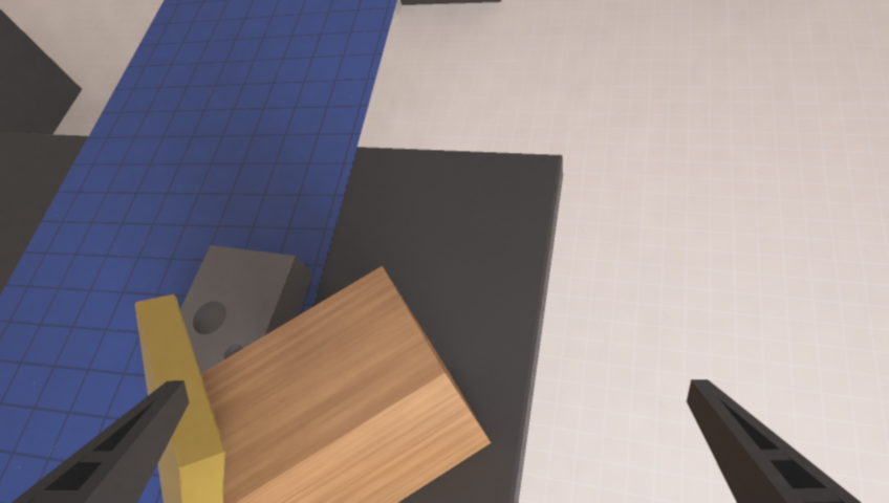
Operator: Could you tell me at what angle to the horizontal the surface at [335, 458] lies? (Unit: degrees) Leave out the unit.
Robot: 90
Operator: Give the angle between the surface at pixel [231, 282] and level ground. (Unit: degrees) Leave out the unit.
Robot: 0
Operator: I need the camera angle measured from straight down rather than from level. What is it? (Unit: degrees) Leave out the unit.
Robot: 31
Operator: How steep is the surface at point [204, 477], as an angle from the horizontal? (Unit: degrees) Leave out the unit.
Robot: 90
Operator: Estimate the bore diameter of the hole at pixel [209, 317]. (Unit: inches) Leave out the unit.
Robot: 0.9
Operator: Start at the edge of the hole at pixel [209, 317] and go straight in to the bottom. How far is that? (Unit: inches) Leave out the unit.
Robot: 0.3
